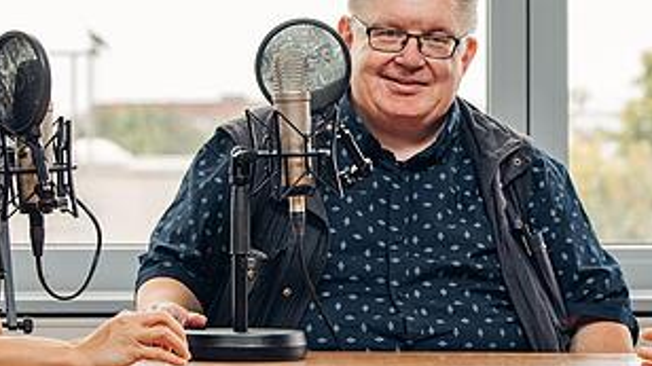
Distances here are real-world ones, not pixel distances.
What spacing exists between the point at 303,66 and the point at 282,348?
1.22ft

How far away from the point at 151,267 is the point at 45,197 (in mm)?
202

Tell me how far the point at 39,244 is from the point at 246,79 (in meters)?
0.90

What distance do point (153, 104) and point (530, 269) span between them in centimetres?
120

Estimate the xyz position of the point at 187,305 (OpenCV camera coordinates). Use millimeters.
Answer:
(-216, 191, 2944)

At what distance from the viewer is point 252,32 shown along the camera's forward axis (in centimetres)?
390

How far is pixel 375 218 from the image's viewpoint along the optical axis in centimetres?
300

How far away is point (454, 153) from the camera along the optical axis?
310cm

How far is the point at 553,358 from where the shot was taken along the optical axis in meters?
2.55

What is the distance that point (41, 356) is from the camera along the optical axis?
2.22 m

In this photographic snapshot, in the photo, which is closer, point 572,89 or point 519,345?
point 519,345

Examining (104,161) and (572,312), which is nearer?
(572,312)

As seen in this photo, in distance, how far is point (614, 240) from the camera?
3.90 meters

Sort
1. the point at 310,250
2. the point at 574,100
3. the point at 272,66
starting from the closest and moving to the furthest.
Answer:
the point at 272,66 < the point at 310,250 < the point at 574,100

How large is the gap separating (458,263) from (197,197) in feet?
1.40

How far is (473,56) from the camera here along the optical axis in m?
3.09

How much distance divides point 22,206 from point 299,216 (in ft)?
1.73

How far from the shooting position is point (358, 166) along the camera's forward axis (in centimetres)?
293

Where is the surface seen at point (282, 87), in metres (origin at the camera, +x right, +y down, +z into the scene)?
(-0.06, -0.12, 2.46)

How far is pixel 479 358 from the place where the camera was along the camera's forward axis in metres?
2.54

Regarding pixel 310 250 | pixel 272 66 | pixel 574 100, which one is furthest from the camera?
pixel 574 100

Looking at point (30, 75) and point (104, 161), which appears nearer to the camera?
point (30, 75)

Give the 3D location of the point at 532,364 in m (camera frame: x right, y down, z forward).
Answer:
(0.27, 0.24, 2.45)
